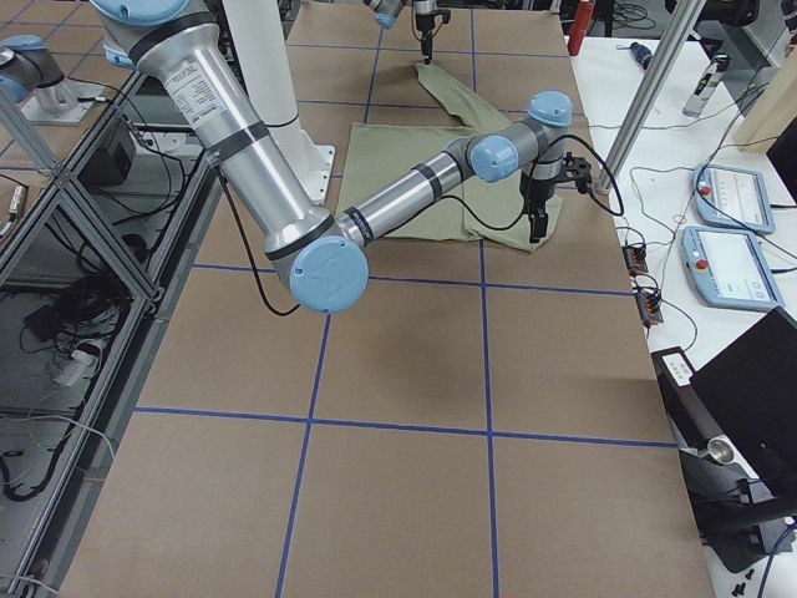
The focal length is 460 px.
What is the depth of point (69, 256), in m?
2.209
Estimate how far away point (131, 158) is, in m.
2.579
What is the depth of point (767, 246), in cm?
145.8
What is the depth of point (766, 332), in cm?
80.9
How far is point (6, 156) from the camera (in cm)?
157.9
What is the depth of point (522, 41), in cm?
200.2
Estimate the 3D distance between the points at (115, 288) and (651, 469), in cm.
210.6
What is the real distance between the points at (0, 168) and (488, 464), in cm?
180.4
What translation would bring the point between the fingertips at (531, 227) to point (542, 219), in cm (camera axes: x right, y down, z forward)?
-1.0, 0.1, -11.6
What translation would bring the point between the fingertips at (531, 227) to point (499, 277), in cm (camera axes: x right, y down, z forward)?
-2.9, 10.9, 19.4
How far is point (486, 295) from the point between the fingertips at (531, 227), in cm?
23.7
